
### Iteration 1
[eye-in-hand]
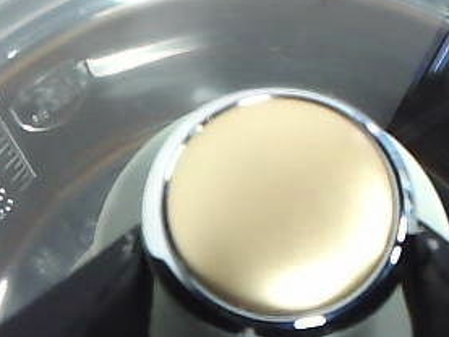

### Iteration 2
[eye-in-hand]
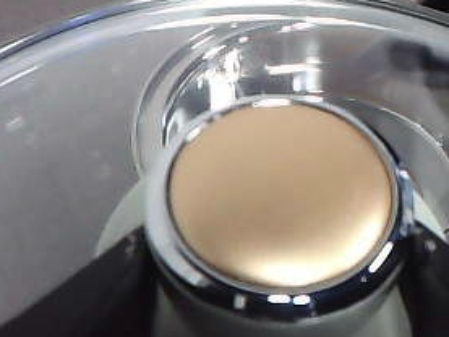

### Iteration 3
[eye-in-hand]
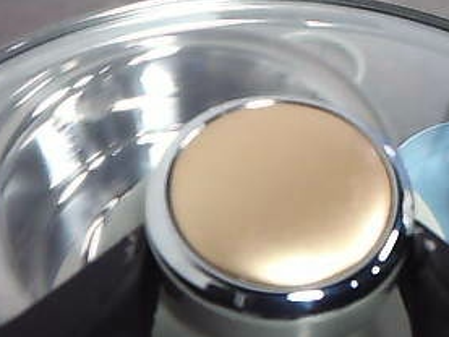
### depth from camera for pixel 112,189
About 20.9cm.

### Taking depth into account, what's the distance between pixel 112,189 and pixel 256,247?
About 10.6cm.

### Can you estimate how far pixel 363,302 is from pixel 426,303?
About 1.0cm.

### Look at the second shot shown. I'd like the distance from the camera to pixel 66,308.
About 10.1cm.

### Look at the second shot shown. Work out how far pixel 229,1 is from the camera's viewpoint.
About 20.9cm.

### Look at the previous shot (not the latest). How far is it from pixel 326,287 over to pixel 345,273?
About 0.4cm.

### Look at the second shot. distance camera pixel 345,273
About 10.5cm.

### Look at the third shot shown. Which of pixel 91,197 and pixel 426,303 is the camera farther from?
Pixel 91,197.

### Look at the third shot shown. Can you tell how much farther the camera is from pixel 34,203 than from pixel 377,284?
About 9.5cm.

